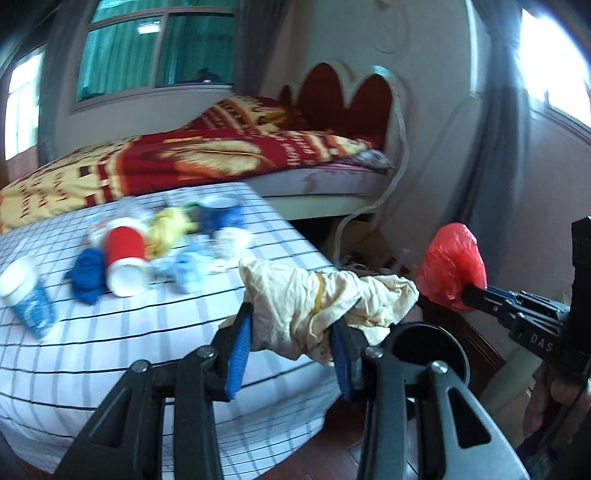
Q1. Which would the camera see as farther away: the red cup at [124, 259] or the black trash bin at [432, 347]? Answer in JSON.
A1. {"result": "black trash bin"}

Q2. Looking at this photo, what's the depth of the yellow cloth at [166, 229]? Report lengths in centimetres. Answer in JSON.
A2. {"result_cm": 27}

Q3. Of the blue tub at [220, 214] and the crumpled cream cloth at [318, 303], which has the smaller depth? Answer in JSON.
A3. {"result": "crumpled cream cloth"}

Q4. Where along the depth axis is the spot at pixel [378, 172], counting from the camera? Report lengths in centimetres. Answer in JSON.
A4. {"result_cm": 89}

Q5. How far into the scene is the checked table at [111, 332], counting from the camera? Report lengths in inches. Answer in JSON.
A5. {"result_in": 7}

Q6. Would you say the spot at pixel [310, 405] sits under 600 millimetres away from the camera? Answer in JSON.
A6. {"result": true}

